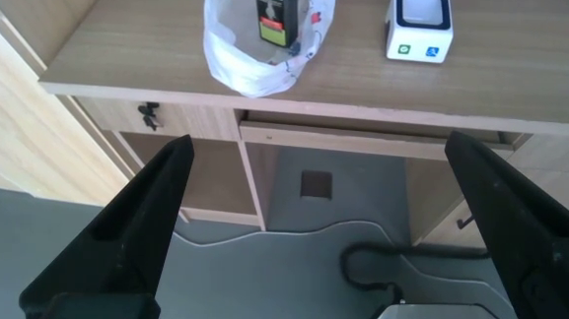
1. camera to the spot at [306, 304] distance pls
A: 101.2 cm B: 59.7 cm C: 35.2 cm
A
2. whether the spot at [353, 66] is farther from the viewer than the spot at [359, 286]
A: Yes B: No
B
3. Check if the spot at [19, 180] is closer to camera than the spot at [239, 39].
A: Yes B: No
B
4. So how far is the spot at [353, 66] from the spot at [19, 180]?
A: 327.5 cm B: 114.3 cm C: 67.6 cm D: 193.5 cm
B
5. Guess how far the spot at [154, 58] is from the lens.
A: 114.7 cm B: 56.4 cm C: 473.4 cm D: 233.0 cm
B
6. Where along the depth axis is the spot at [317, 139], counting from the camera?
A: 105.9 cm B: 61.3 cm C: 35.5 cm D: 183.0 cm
B
